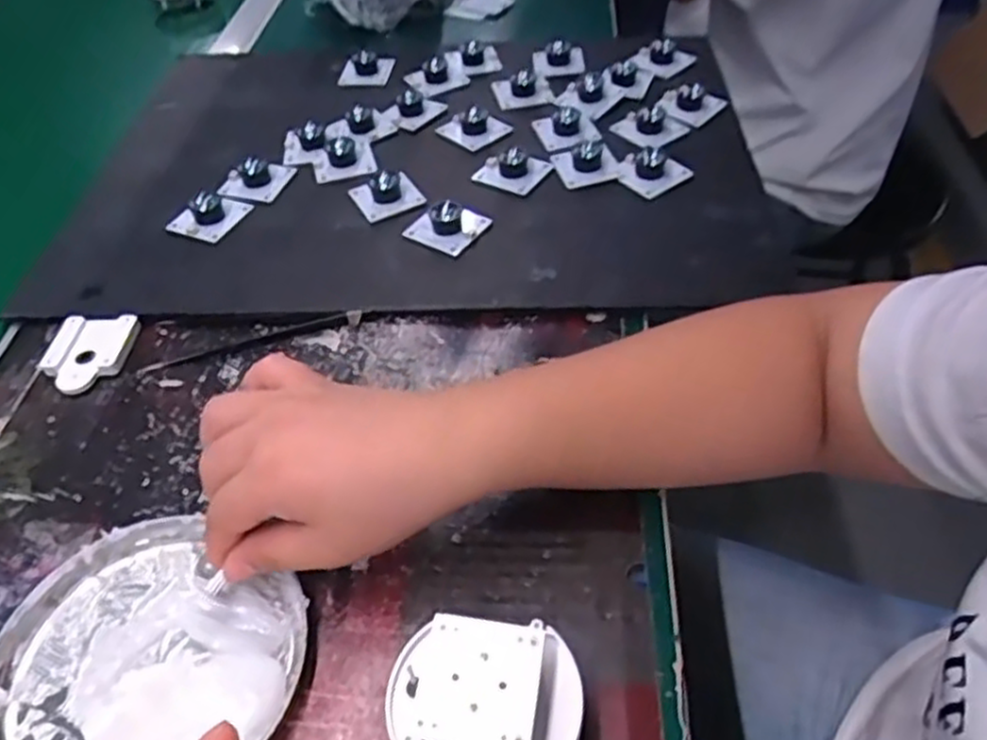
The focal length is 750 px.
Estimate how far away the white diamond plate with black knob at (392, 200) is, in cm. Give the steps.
Edge pixels: (361, 213), (413, 183)
Actual size ~ 4.1 cm
Size in the image = sqrt((413 - 361)**2 + (213 - 183)**2) = 60 px
Depth = focal length * actual size / size in the image = 750 * 4.1 / 60 = 51.2 cm
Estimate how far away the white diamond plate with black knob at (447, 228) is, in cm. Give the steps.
Edge pixels: (402, 235), (492, 221)
Actual size ~ 6.0 cm
Size in the image = sqrt((492 - 402)**2 + (235 - 221)**2) = 91 px
Depth = focal length * actual size / size in the image = 750 * 6.0 / 91 = 49.5 cm
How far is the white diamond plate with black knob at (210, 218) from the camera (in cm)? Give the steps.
Edge pixels: (165, 230), (254, 206)
Actual size ~ 6.3 cm
Size in the image = sqrt((254 - 165)**2 + (230 - 206)**2) = 92 px
Depth = focal length * actual size / size in the image = 750 * 6.3 / 92 = 51.4 cm
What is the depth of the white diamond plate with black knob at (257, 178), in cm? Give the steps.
Edge pixels: (217, 192), (297, 168)
Actual size ~ 6.0 cm
Size in the image = sqrt((297 - 217)**2 + (192 - 168)**2) = 84 px
Depth = focal length * actual size / size in the image = 750 * 6.0 / 84 = 53.6 cm
